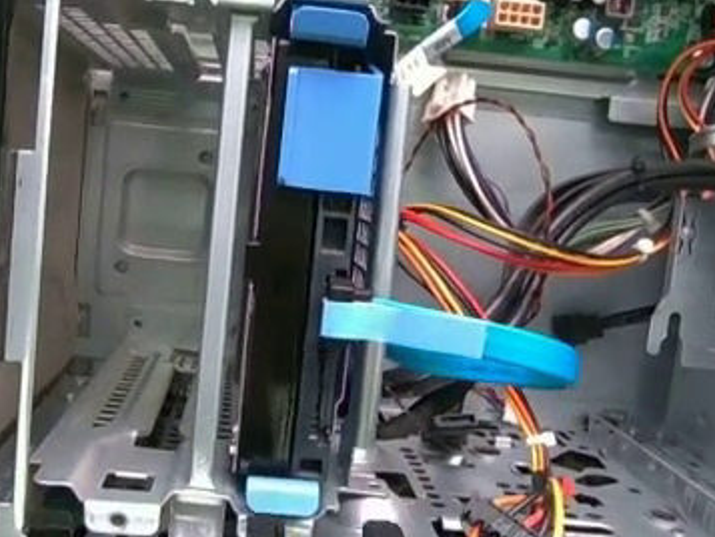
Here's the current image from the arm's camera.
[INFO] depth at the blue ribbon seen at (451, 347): 17 centimeters
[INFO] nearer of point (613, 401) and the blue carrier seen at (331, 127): the blue carrier seen at (331, 127)
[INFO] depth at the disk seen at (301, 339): 18 centimeters
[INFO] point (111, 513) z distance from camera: 18 centimeters
